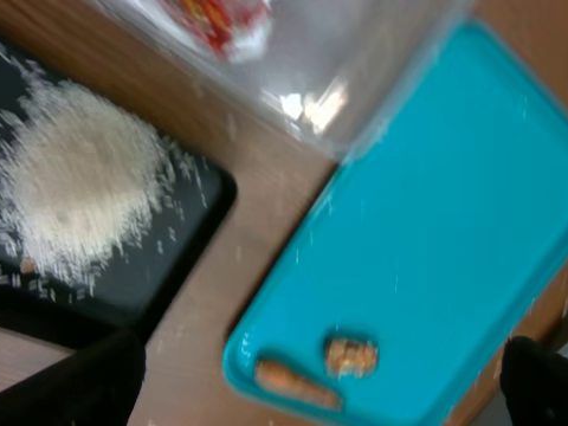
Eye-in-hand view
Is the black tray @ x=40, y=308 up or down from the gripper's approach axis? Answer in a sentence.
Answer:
It's down.
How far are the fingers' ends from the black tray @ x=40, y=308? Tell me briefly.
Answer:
About 12.7 inches.
